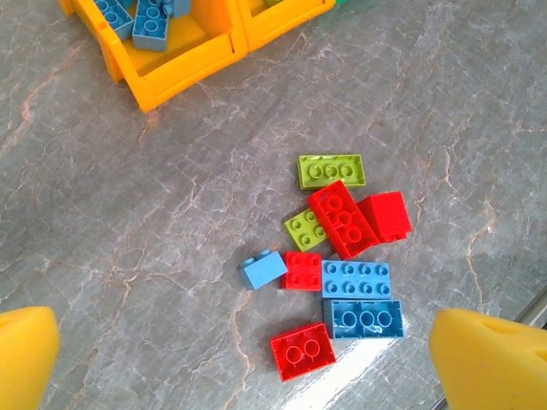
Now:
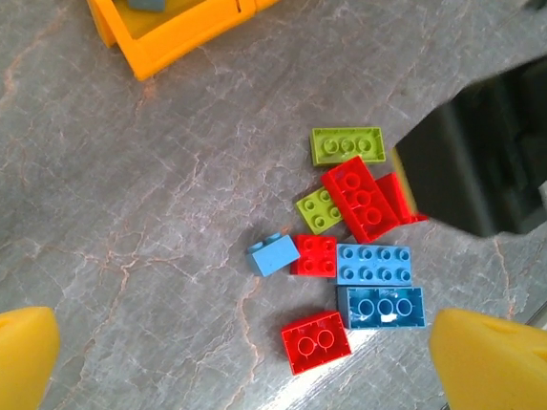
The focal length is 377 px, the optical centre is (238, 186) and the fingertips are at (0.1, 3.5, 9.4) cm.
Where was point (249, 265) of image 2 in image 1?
[241, 280]
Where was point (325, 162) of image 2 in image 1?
[310, 186]
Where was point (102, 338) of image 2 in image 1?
[104, 348]
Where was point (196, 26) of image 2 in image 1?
[195, 65]
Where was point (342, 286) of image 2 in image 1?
[326, 299]
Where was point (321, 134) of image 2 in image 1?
[307, 160]
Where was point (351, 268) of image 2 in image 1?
[335, 282]
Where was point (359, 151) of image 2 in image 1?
[342, 176]
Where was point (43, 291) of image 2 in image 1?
[51, 302]
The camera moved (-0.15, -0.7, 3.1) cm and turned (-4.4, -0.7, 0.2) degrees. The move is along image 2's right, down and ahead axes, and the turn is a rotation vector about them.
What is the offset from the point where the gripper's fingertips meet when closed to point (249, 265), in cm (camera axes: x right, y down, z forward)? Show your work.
In image 1: (241, 280)
Lens distortion: small
Without the rotation = (241, 280) rotated by (4.4, 0.7, -0.2) degrees = (246, 250)
Parallax in y = 250 - 265 = -15 px
Pixels from centre = 250 - 186 = 64 px
Depth = (focal length * move down - pixels from centre * move ahead) / parallax = (377 * (-0.7) - 64 * 3.1) / (-15) = (-263.9 - 198.4) / (-15) = -462.3 / (-15) = 30.8 cm
Right of the camera = (x - centre x) * depth / focal length = (249 - 238) * 30.8 / 377 = 0.9 cm
Down from the camera = (y - centre y) * depth / focal length = (265 - 186) * 30.8 / 377 = 6.5 cm
Offset = (right, down, depth) - fingertips = (0.9, 6.5, 30.8) - (0.1, 3.5, 9.4) = (0.8, 3.0, 21.4) cm
Would closing now pinch that exact spot? no
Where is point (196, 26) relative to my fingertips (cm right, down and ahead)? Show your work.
In image 1: (195, 65)
Lens distortion: small
Without the rotation = (195, 65) rotated by (4.4, 0.7, -0.2) degrees = (198, 33)
Parallax in y = 33 - 26 = 7 px, too small to triangulate
Depth: about 30.1 cm
Right of the camera = (x - centre x) * depth / focal length = (196 - 238) * 30.1 / 377 = -3.4 cm
Down from the camera = (y - centre y) * depth / focal length = (26 - 186) * 30.1 / 377 = -12.8 cm
Offset = (right, down, depth) - fingertips = (-3.4, -12.8, 30.1) - (0.1, 3.5, 9.4) = (-3.5, -16.3, 20.7) cm
Would closing now pinch that exact spot? no
